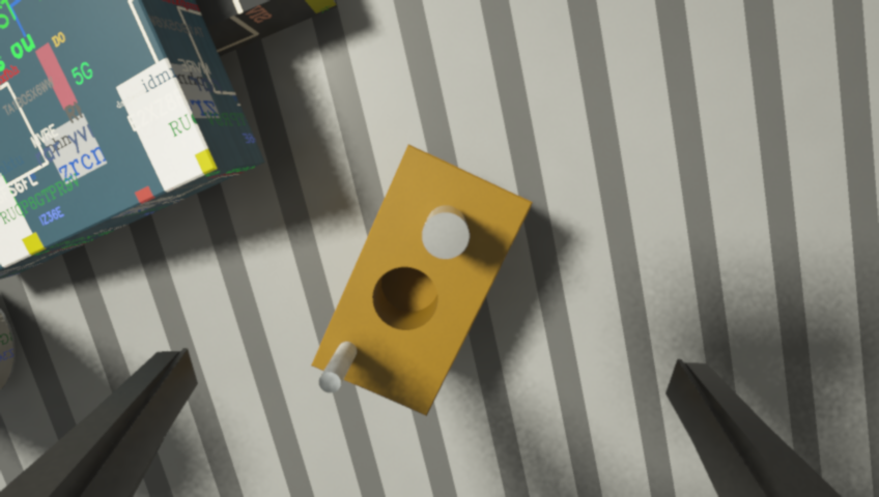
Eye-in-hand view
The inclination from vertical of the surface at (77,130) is 75 deg.
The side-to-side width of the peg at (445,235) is 11 mm.
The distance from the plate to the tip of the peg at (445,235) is 21 mm.
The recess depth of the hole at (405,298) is 18 mm.
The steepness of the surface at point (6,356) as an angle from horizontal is 90 deg.
